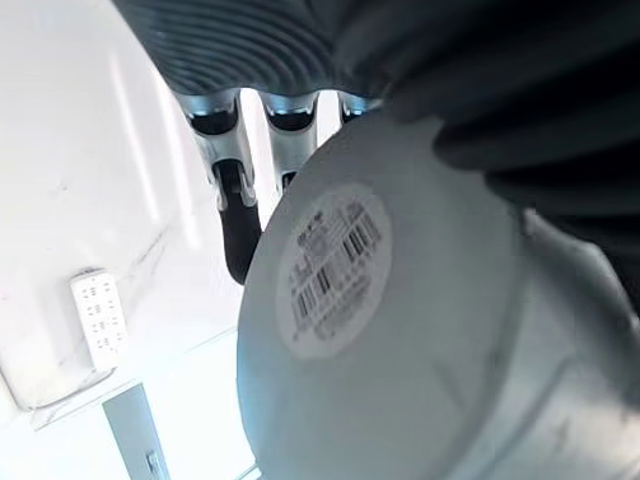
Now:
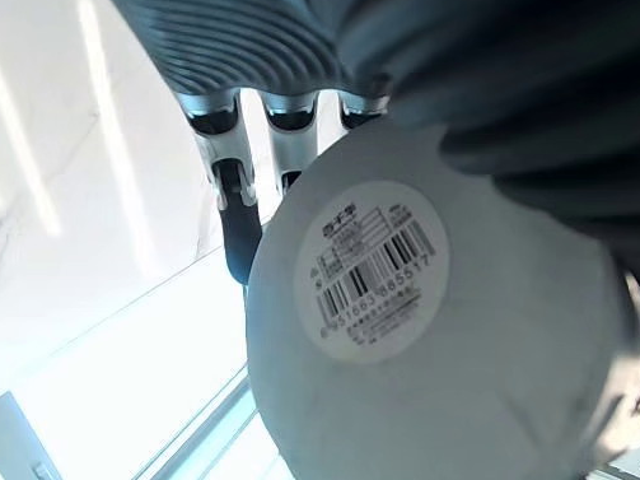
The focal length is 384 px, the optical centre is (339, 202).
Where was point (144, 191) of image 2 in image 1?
hidden
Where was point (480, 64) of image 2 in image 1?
on the gripper
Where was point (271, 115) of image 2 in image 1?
on the gripper
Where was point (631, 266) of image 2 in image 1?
on the gripper
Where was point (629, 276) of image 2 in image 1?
on the gripper
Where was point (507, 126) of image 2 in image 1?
on the gripper
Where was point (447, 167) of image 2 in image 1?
on the gripper
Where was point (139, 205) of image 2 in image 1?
hidden
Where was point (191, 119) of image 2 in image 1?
on the gripper
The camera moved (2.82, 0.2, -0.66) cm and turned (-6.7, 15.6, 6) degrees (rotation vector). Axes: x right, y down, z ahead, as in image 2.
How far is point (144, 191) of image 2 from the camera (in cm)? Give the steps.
Same point in image 1: hidden, so can't triangulate
Depth ≈ 66.3 cm
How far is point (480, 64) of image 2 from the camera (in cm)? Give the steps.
Same point in image 1: it moves with the camera, so can't triangulate
Depth ≈ 5.5 cm
